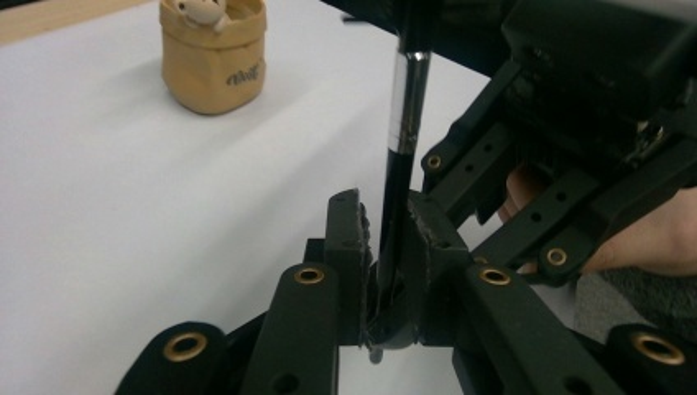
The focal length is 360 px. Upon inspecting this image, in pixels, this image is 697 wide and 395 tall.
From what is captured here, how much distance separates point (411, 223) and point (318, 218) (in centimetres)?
17.0

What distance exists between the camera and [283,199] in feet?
0.861

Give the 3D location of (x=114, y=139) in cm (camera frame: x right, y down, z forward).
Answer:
(-17.5, -4.4, 26.6)

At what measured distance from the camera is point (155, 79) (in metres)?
0.320

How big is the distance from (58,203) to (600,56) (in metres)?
0.286

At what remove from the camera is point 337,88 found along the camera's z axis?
1.220 ft

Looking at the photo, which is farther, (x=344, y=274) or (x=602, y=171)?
(x=602, y=171)

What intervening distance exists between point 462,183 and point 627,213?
0.186 feet

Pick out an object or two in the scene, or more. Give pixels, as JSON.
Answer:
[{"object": "silver band", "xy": [408, 99]}]

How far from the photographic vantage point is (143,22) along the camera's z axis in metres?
0.377

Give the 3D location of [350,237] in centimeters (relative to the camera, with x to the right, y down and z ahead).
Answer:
(0.1, 1.0, 8.5)

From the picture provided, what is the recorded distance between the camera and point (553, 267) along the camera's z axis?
0.124 m

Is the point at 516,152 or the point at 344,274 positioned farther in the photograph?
the point at 516,152

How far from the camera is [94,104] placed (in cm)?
28.5

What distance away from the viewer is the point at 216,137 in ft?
0.950

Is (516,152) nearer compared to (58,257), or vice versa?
(516,152)

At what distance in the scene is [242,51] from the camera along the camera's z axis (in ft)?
0.901

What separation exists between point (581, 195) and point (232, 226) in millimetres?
197
